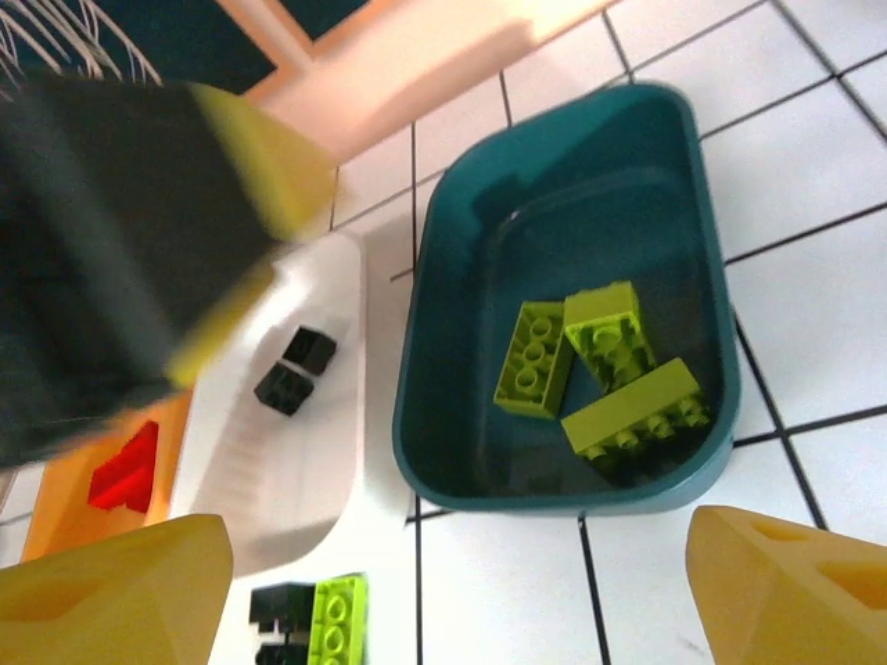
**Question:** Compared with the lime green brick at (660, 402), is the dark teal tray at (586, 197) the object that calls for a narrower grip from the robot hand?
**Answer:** no

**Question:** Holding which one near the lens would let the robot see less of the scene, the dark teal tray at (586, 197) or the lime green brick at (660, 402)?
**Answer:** the dark teal tray

